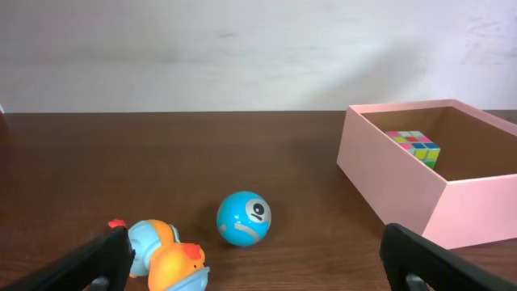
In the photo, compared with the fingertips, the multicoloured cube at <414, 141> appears higher.
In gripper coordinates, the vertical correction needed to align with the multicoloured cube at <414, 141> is 3.6 inches down.
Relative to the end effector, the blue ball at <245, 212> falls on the left.
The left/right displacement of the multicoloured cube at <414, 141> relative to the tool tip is 8.9 inches right.
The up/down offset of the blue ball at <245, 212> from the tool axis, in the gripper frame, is 4.0 inches down.
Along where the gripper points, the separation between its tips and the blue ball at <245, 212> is 5.3 inches.
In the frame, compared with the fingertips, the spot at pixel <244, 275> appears lower.
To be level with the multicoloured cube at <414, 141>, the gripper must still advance 10.8 inches.
